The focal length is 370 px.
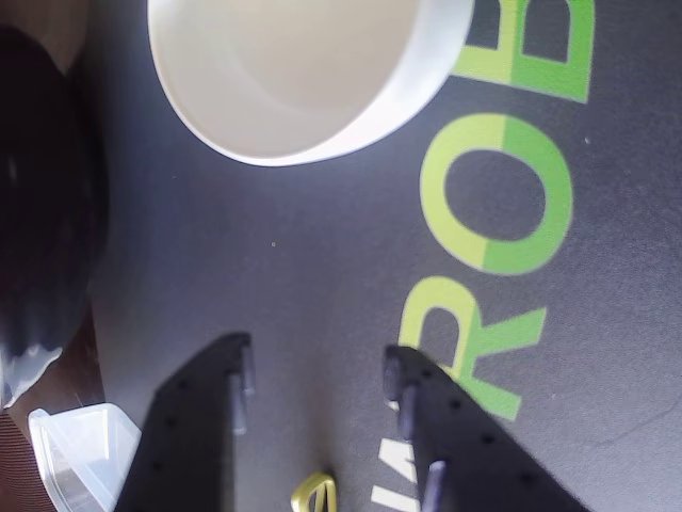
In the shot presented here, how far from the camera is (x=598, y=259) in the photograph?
0.376 feet

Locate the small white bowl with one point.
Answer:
(288, 75)

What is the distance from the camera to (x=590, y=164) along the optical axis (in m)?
0.109

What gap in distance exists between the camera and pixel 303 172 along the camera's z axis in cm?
15.5

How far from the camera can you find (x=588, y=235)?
0.114m
